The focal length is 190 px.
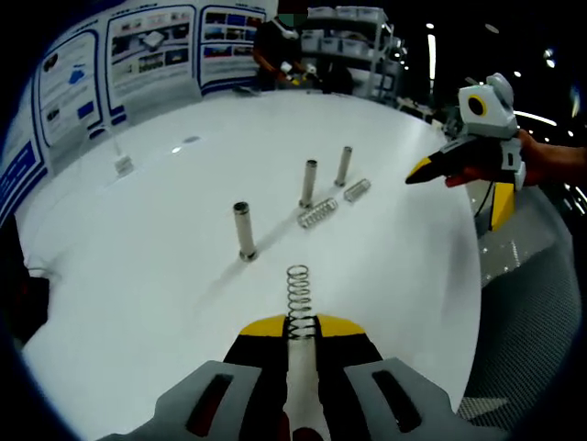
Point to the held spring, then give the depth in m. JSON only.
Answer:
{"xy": [298, 294], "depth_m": 0.149}

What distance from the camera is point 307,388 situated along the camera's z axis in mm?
98

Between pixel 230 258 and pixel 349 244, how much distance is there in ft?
0.387

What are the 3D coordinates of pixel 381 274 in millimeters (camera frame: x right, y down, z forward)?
(81, 47, 171)

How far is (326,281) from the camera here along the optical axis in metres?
0.162

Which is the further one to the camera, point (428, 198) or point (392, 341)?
point (428, 198)

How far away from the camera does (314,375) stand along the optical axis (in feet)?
0.347

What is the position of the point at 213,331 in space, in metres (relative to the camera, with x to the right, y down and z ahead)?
(-0.063, 0.079, 0.121)

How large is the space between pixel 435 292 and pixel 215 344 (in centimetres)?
20.8

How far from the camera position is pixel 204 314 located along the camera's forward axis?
129mm

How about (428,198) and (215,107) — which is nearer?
(428,198)

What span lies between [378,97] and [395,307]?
3.337m

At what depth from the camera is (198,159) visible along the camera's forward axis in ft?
0.993

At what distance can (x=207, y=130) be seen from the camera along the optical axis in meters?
0.415

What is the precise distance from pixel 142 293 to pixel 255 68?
9.268 feet

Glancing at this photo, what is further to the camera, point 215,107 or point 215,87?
point 215,87

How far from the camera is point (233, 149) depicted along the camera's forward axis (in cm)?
33.4

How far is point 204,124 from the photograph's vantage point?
18.22 inches
